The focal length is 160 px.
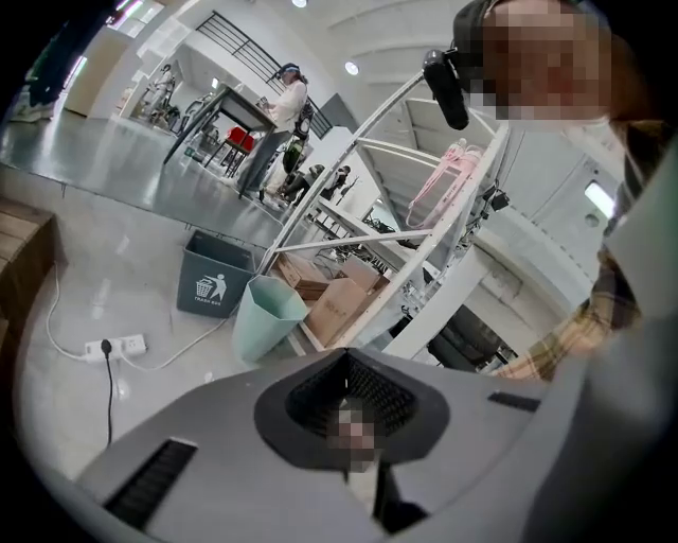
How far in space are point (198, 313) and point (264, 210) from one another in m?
1.32

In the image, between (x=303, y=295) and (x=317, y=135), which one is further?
(x=317, y=135)

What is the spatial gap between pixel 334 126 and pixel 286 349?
25.338 ft

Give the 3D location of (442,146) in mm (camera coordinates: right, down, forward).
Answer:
(642, -775, 779)

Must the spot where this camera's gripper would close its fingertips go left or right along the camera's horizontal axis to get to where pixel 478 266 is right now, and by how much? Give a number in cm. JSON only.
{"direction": "right", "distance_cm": 23.1}

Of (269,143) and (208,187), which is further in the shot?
(269,143)

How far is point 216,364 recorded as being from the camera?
1.377 ft

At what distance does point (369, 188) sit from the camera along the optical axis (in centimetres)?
396.4

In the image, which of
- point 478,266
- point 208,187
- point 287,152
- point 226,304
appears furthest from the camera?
point 287,152

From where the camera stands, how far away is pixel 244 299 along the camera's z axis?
1.521 feet

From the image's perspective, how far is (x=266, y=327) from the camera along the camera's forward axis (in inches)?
17.45

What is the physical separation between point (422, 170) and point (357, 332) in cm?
67.0

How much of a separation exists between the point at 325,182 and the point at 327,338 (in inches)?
27.48

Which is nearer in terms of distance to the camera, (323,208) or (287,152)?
(323,208)

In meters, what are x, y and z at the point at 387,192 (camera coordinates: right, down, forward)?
(0.318, -0.530, 1.045)

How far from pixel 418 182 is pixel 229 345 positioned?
1.08m

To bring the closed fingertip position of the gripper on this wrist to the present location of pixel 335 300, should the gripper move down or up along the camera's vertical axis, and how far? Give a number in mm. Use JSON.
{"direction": "down", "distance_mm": 71}

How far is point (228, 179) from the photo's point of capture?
51.91 inches

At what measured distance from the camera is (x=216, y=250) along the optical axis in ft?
1.81

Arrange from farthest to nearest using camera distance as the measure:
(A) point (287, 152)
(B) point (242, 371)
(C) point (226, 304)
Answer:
(A) point (287, 152) > (C) point (226, 304) > (B) point (242, 371)

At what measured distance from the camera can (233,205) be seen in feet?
3.33

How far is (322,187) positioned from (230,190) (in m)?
1.18

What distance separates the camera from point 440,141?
2.471 ft

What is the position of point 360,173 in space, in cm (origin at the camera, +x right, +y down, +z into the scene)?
(53.1, -267.3, 413.7)

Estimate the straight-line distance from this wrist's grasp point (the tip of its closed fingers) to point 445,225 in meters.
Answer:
0.45

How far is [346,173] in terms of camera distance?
3330mm

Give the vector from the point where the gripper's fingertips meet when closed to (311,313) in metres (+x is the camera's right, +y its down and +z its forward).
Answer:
(-0.133, 0.137, 0.535)
